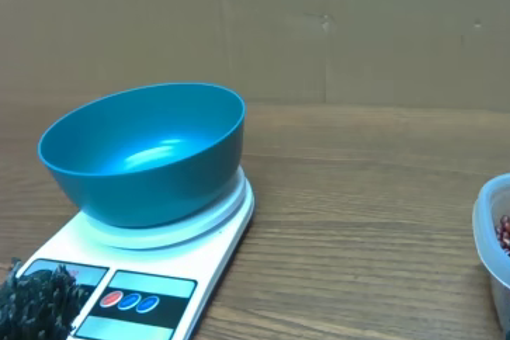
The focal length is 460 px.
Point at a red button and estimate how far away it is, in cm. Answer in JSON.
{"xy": [114, 297], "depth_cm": 31.8}
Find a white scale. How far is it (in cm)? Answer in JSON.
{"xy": [152, 269], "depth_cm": 33.7}
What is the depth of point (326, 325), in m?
0.308
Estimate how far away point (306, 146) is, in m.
0.538
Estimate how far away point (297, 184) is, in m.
0.467
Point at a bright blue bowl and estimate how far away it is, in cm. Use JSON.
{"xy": [139, 152], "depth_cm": 45.0}
